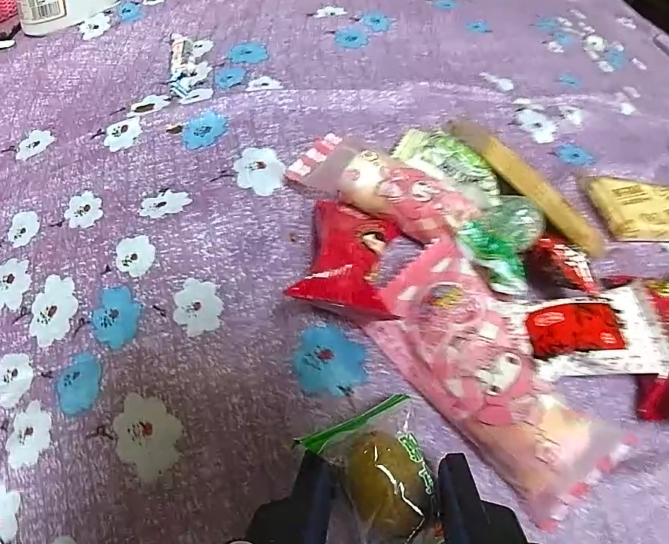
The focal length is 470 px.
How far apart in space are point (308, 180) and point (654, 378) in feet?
0.507

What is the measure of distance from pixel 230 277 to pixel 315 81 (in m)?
0.130

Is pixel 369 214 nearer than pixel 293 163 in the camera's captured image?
Yes

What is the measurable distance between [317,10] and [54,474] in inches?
12.40

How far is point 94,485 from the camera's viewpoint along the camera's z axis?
0.382 feet

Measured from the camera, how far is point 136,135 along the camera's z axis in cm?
20.0

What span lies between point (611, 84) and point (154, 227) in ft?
1.135

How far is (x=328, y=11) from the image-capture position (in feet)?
0.981

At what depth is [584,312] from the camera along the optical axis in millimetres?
147

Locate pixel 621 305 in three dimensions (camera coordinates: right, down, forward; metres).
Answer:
(0.108, 0.010, 0.153)

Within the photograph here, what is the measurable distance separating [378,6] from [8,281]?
0.307 m

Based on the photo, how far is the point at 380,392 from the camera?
142 millimetres

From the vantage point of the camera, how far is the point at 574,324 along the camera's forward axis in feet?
0.474

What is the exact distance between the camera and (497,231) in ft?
0.514

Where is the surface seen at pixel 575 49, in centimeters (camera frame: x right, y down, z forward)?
(20.1, -20.5, 33.8)

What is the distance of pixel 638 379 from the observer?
0.503ft

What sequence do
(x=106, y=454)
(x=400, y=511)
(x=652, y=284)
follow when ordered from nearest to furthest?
(x=400, y=511) → (x=106, y=454) → (x=652, y=284)

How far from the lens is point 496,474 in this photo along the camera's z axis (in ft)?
0.426

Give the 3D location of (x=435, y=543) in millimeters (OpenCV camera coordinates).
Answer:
(24, 65, 96)

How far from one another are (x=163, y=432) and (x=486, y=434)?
9.7 cm

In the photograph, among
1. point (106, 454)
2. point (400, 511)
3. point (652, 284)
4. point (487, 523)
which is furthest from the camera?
point (652, 284)

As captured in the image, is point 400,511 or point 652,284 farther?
point 652,284

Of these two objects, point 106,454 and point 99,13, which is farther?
point 99,13
